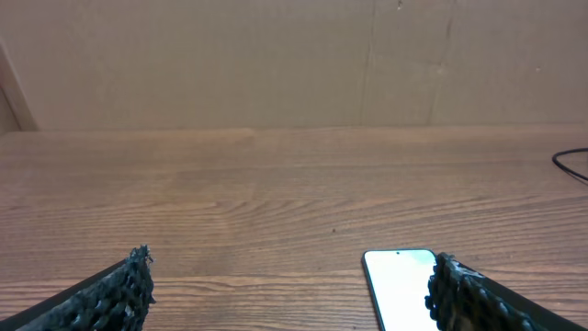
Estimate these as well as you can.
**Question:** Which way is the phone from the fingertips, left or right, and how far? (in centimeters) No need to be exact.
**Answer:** Right: 10 centimeters.

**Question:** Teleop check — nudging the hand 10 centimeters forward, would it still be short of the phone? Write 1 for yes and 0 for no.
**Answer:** 1

